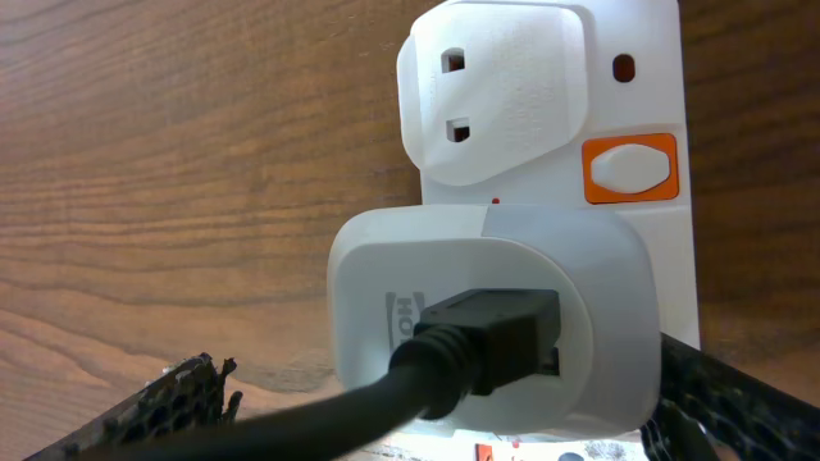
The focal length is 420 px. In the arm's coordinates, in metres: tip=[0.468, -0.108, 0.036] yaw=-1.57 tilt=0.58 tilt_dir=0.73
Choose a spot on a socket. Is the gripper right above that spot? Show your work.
Socket: pixel (651, 109)
Spot straight below the gripper: (405, 381)
Gap right in the image ≈ 0.051 m
Gap up in the image ≈ 0.063 m
Image right, in the arm's axes = (cos(yaw), sin(yaw)) = (cos(-1.57), sin(-1.57)) = (0.001, -1.000)
Image up, in the arm's axes = (-sin(yaw), cos(yaw)) = (1.000, 0.001)
Move = gap right * image right + gap up * image up = 0.051 * (0.001, -1.000) + 0.063 * (1.000, 0.001) = (0.063, -0.051) m
Target = tip + move = (0.468, -0.108) + (0.063, -0.051) = (0.531, -0.159) m
Length of the move = sqrt(0.063^2 + (-0.051)^2) = 0.081 m
Lined up (within 0.02 m)? 0.081 >= 0.02, so no
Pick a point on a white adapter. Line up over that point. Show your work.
White adapter: pixel (525, 265)
Spot straight below the gripper: (405, 381)
Gap right in the image ≈ 0.028 m
Gap up in the image ≈ 0.029 m
Image right, in the arm's axes = (cos(yaw), sin(yaw)) = (cos(-1.57), sin(-1.57)) = (0.001, -1.000)
Image up, in the arm's axes = (-sin(yaw), cos(yaw)) = (1.000, 0.001)
Move = gap right * image right + gap up * image up = 0.028 * (0.001, -1.000) + 0.029 * (1.000, 0.001) = (0.029, -0.028) m
Target = tip + move = (0.468, -0.108) + (0.029, -0.028) = (0.497, -0.136) m
Length of the move = sqrt(0.029^2 + (-0.028)^2) = 0.040 m
Lined up to begin with (within 0.02 m)? 0.040 >= 0.02, so no
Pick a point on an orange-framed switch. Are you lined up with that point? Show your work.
Orange-framed switch: pixel (629, 169)
Spot straight below the gripper: (405, 381)
Gap right in the image ≈ 0.047 m
Gap up in the image ≈ 0.049 m
Image right, in the arm's axes = (cos(yaw), sin(yaw)) = (cos(-1.57), sin(-1.57)) = (0.001, -1.000)
Image up, in the arm's axes = (-sin(yaw), cos(yaw)) = (1.000, 0.001)
Move = gap right * image right + gap up * image up = 0.047 * (0.001, -1.000) + 0.049 * (1.000, 0.001) = (0.049, -0.047) m
Target = tip + move = (0.468, -0.108) + (0.049, -0.047) = (0.517, -0.155) m
Length of the move = sqrt(0.049^2 + (-0.047)^2) = 0.068 m
Lined up (within 0.02 m)? 0.068 >= 0.02, so no
